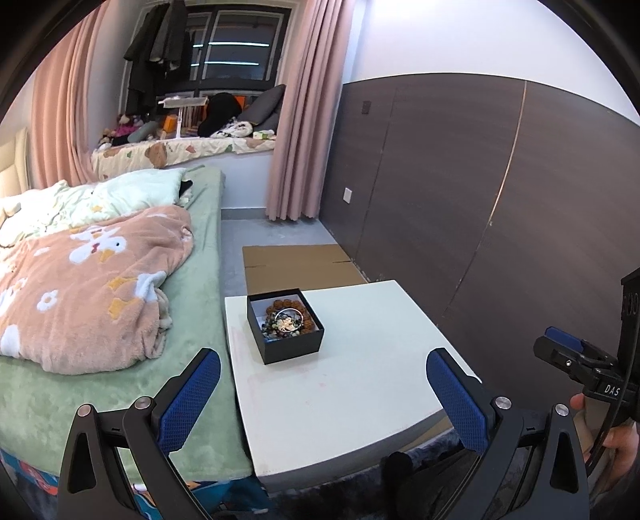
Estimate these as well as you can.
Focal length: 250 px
The distance from the camera to the dark panelled wall at pixel <480, 200> comes out to 694 mm.
In this image, the depth of the white table at pixel <352, 384> is roughly 381 mm.
The small black open box at pixel <285, 326> appears at a camera distance of 419 mm.
Depth comparison of the surface at <163, 159> and the surface at <477, 201>: the farther is the surface at <163, 159>.
Depth-wise, of the surface at <472, 112> and the surface at <300, 203>, the nearer is the surface at <472, 112>.
As far as I can tell, the surface at <119, 327> is 293 mm from the camera.
